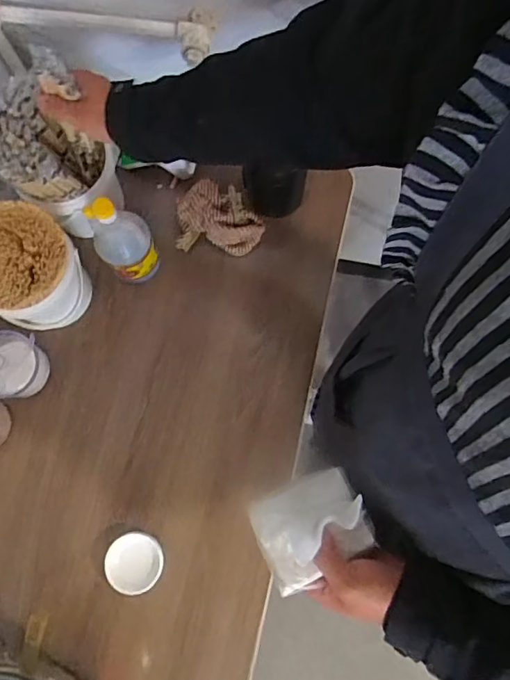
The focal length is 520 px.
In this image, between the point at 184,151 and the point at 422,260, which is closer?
the point at 422,260

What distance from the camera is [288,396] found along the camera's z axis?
0.895m

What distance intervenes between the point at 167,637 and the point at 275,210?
0.734 meters

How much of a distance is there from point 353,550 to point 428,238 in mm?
303

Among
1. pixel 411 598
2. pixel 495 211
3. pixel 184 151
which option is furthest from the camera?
pixel 184 151

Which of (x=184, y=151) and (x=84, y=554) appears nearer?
(x=184, y=151)

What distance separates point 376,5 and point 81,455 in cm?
76.3

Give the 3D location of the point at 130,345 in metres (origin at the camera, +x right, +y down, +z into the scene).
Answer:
(-0.216, 0.010, 0.904)

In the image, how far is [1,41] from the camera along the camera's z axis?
2.692ft

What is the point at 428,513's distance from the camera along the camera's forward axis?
16.36 inches

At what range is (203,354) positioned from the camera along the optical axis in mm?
900

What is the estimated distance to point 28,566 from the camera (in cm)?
83.8

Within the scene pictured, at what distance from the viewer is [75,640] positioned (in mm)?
799

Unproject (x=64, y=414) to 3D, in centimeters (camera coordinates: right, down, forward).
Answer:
(-32.5, 12.7, 88.3)

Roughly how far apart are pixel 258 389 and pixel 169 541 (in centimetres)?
28.9

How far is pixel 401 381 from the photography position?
1.367 feet

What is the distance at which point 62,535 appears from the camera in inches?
33.55

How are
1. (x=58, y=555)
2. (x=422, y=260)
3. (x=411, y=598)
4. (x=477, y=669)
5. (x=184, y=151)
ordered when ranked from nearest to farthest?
1. (x=422, y=260)
2. (x=477, y=669)
3. (x=411, y=598)
4. (x=184, y=151)
5. (x=58, y=555)

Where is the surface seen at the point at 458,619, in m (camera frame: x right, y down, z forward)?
(0.163, 0.223, 0.415)

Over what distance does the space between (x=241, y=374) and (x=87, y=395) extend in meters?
0.267

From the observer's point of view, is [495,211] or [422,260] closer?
[495,211]

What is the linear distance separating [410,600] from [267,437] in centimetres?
45.9

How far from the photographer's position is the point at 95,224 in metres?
0.765
